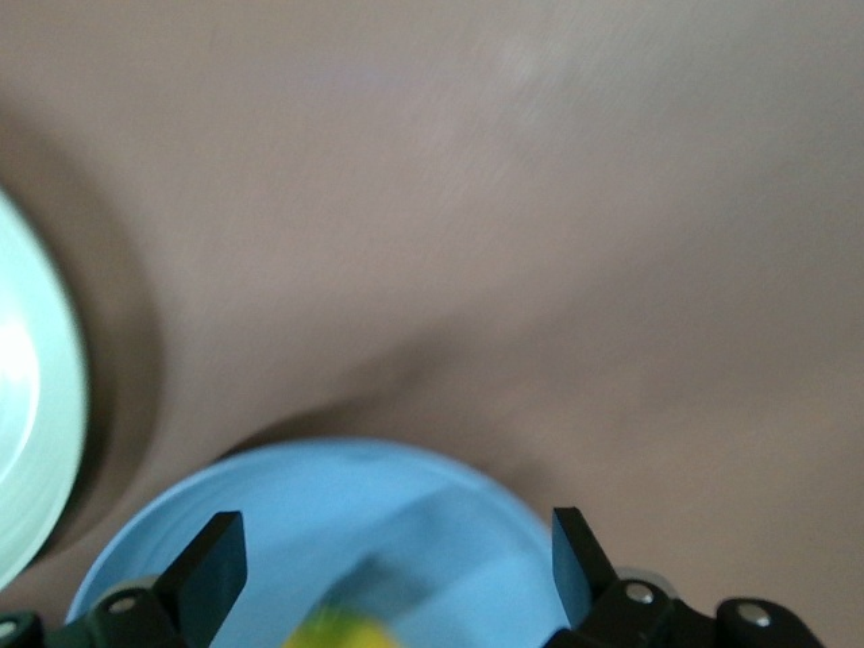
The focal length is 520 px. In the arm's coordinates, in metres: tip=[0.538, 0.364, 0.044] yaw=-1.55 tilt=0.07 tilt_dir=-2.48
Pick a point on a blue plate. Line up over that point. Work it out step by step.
Blue plate: pixel (392, 532)
Spot straight below the gripper: (402, 461)
Offset right in the picture ~ -0.005 m
Offset up in the picture ~ -0.032 m
Picture right, in the arm's axes = (cos(yaw), sin(yaw)) = (cos(-1.55), sin(-1.55)) = (0.021, -1.000)
Picture up, in the arm's axes = (-sin(yaw), cos(yaw)) = (1.000, 0.021)
Move = offset right * picture right + offset up * picture up = -0.005 * (0.021, -1.000) + (-0.032) * (1.000, 0.021) = (-0.032, 0.004) m
Target = tip + move = (0.538, 0.364) + (-0.032, 0.004) = (0.506, 0.368) m
Length of the move = sqrt((-0.032)**2 + 0.004**2) = 0.032 m
Lined up already (within 0.02 m)? 0.032 >= 0.02, so no
